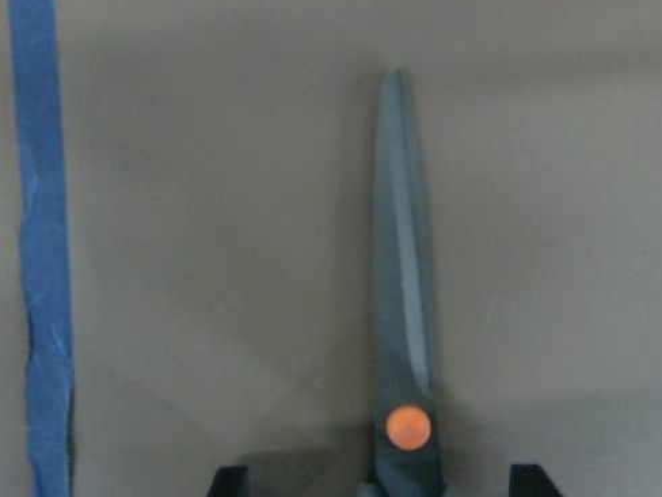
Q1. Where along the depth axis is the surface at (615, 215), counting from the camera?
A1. about 0.150 m

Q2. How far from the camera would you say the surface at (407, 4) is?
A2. about 0.144 m

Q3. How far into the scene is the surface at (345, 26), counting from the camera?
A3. about 0.144 m

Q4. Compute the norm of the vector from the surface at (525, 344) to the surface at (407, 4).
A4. about 0.084 m

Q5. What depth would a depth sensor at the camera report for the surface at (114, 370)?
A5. about 0.145 m

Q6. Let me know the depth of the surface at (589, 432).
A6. about 0.153 m

